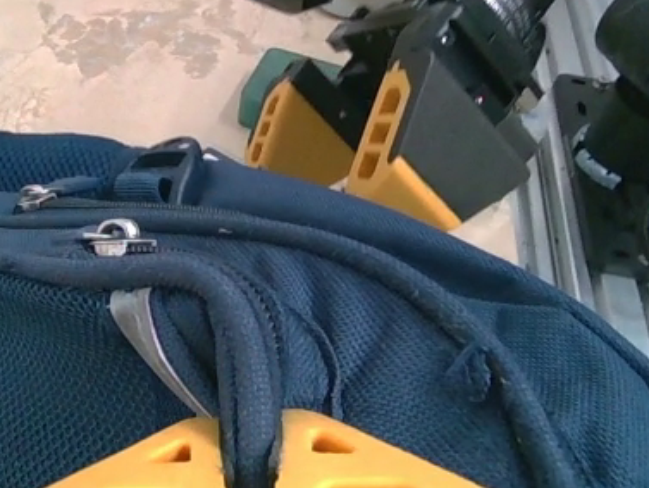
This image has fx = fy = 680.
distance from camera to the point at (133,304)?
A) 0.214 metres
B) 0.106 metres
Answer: B
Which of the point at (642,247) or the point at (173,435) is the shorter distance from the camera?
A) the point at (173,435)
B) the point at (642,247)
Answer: A
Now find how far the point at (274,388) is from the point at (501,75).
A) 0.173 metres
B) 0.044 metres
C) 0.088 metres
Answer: A
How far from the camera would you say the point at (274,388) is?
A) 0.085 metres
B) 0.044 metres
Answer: A
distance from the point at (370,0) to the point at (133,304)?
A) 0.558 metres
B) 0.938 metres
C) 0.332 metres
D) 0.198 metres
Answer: D
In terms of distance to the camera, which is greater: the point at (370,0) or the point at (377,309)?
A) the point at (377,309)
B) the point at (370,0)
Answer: B
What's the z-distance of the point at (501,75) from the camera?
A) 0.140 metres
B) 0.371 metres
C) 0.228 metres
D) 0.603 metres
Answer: C
